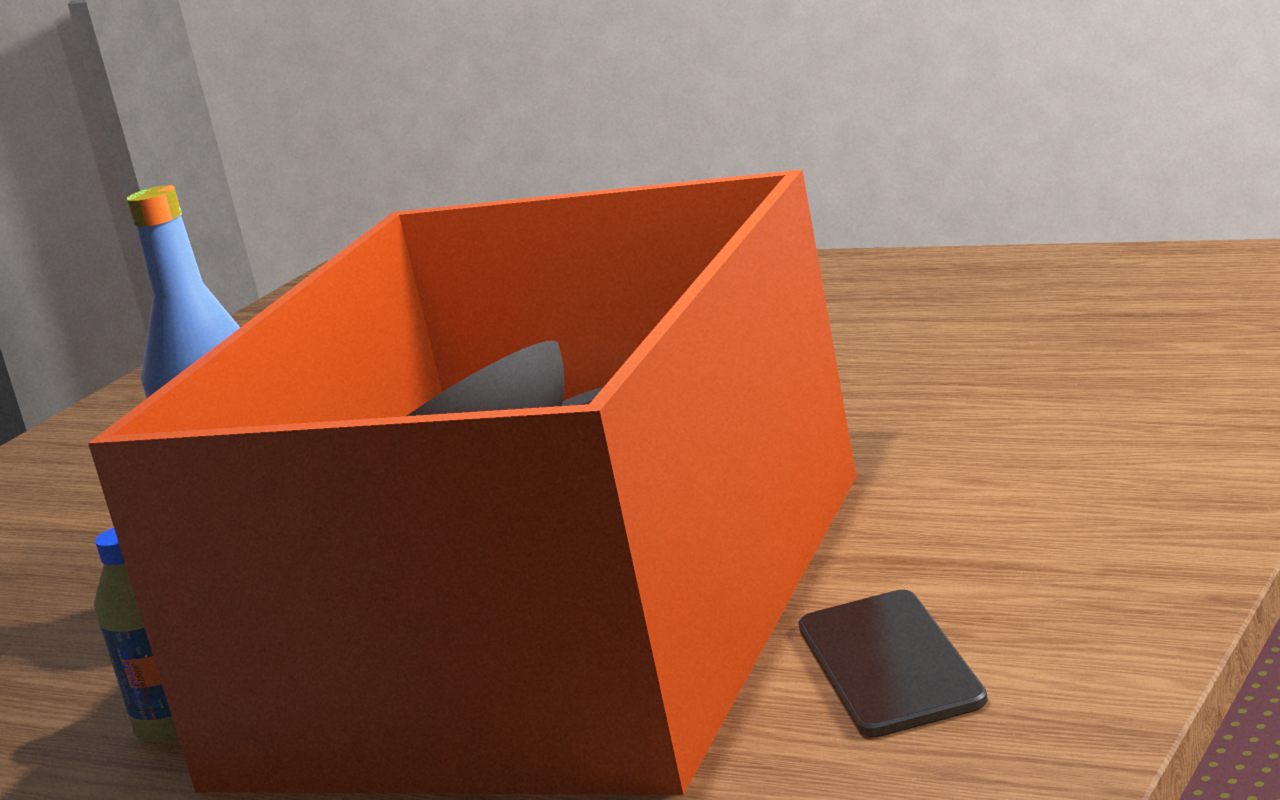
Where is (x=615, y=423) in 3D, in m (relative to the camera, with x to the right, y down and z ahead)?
(-0.012, 0.012, 1.084)

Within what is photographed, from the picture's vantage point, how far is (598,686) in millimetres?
1131

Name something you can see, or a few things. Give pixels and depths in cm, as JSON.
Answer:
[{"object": "phone", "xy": [891, 663], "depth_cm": 121.3}]

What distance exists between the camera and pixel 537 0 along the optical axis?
364.7cm

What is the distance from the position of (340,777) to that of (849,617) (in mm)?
308

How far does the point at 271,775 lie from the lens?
122.7 cm

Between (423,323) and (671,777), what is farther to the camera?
(423,323)

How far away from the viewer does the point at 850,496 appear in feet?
4.79

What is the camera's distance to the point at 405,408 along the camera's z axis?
4.928 ft

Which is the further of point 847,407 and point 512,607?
point 847,407

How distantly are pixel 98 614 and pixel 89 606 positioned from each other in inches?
9.75

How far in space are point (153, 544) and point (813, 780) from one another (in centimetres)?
38.0

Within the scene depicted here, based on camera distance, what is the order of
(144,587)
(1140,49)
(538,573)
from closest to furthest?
(538,573) < (144,587) < (1140,49)

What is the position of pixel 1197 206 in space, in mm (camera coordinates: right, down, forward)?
(893, -310, 3480)

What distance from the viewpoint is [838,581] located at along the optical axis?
1.34m

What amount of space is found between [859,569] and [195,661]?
411 millimetres

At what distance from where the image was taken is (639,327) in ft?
4.87

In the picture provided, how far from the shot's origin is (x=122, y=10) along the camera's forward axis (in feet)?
12.18
